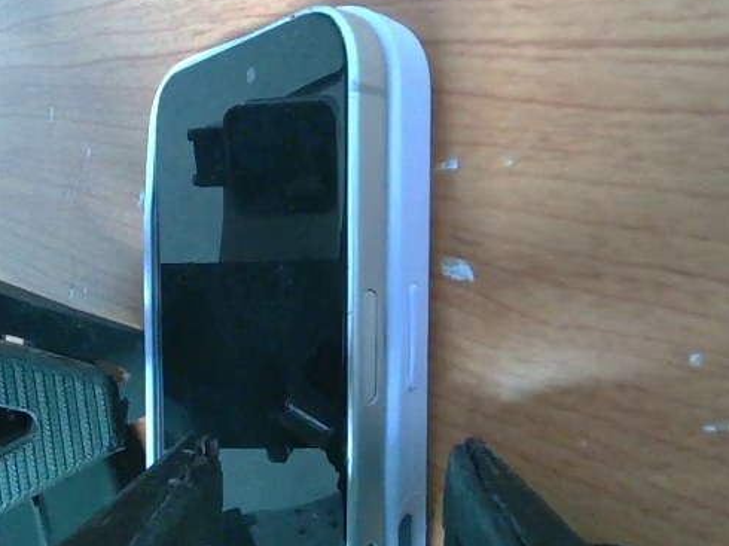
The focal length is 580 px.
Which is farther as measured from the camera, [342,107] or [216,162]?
[216,162]

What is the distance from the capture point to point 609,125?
0.086 metres

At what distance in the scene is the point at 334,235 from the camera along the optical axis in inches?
3.61

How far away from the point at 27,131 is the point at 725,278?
226 mm

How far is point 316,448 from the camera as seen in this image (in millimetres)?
96

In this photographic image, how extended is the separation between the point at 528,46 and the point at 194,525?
87 millimetres

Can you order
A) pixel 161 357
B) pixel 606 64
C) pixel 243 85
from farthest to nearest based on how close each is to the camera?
pixel 161 357 → pixel 243 85 → pixel 606 64

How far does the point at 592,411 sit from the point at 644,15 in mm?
57

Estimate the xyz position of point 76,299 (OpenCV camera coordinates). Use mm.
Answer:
(-97, 9, 190)

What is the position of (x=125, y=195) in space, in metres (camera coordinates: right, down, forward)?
(-0.071, -0.023, 0.168)

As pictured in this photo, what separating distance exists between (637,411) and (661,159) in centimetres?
3.5

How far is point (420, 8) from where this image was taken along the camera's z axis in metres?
0.104

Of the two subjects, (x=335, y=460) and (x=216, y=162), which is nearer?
(x=335, y=460)

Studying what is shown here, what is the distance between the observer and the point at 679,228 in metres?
0.081

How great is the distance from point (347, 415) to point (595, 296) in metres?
0.041

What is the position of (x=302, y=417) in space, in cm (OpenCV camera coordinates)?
(-1.0, 2.4, 9.8)

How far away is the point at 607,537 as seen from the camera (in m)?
0.088

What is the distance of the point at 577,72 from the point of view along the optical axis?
8.8 centimetres

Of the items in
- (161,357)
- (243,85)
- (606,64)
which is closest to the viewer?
(606,64)

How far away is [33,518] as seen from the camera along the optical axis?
0.192 meters

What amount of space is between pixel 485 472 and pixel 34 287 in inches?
7.59

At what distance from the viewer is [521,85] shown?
0.306 feet

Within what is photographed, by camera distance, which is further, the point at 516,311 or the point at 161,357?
the point at 161,357
